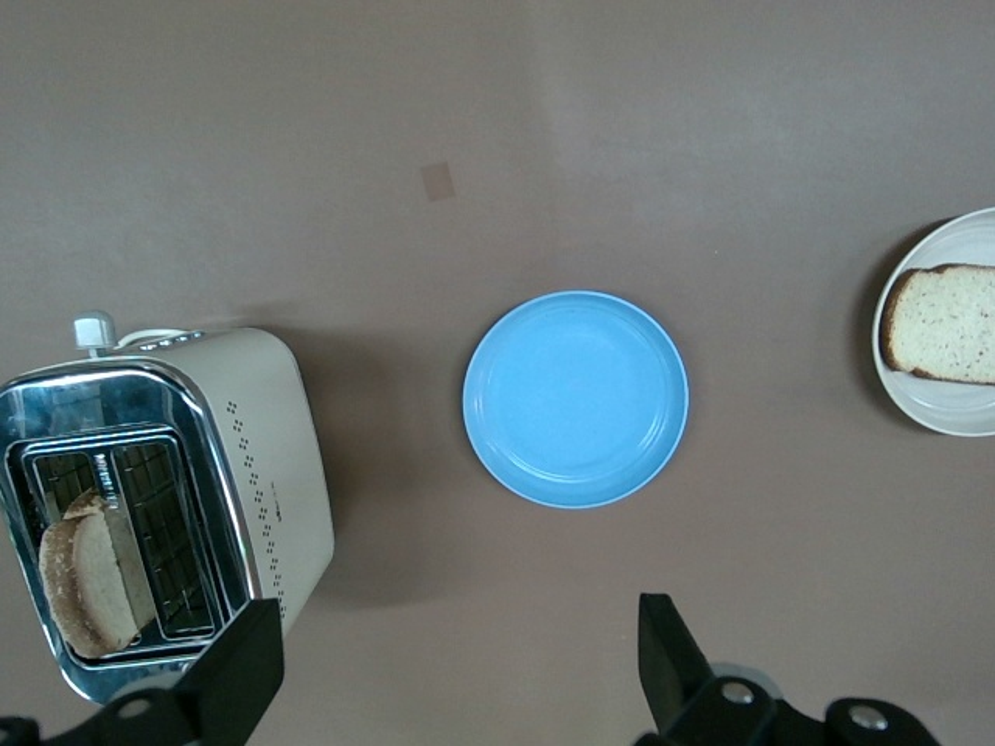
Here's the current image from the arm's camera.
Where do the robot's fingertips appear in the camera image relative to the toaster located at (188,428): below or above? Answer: In the camera image, the robot's fingertips are below the toaster located at (188,428).
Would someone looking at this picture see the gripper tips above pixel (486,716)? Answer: Yes.
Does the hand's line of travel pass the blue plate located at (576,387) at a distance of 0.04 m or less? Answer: no
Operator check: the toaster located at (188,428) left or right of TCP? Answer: Left for the toaster located at (188,428).
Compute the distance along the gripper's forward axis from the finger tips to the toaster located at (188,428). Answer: Around 216 mm forward.
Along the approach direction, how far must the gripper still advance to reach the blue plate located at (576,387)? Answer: 383 mm from the fingertips.
